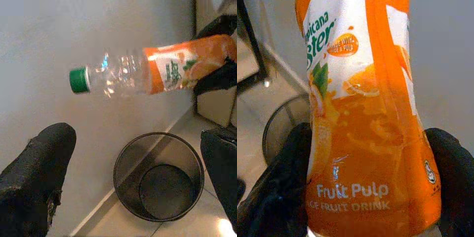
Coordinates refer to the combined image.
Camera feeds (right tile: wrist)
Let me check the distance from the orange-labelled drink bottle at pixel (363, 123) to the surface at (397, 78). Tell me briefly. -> Estimated: 0.020 metres.
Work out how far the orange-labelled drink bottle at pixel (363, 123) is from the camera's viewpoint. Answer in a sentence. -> I'd say 0.063 metres.
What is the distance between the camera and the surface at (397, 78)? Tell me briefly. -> 0.068 metres, roughly.
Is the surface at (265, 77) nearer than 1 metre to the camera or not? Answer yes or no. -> yes
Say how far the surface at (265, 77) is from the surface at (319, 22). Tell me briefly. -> Best guess: 0.780 metres.
